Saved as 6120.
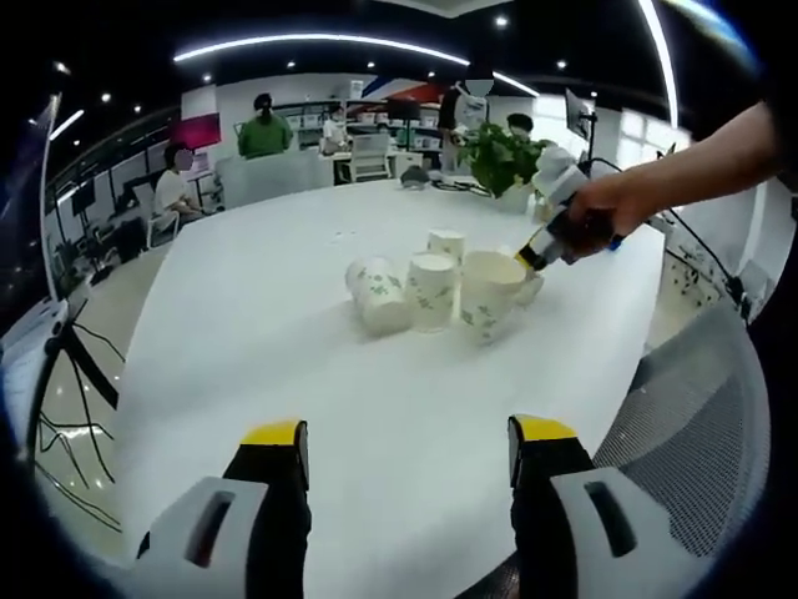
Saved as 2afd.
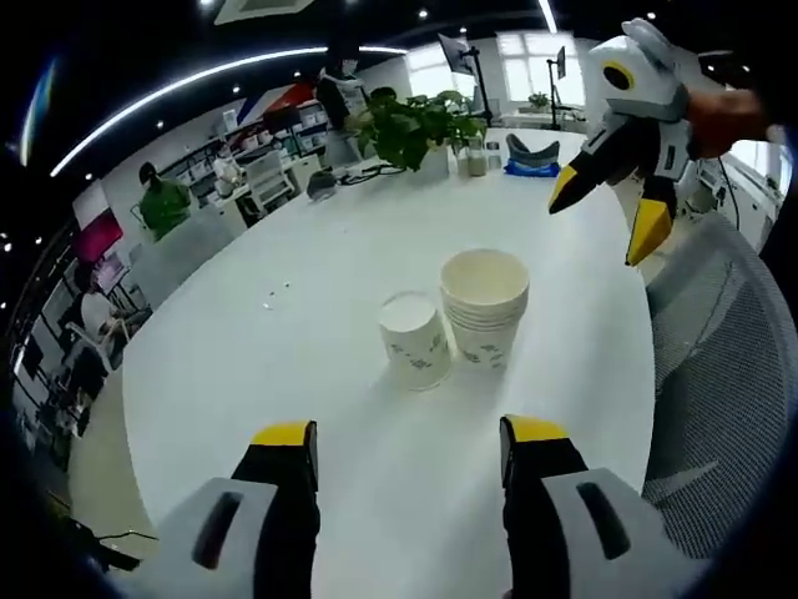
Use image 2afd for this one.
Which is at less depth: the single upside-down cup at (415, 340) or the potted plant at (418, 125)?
The single upside-down cup.

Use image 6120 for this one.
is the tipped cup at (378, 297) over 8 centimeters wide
No.

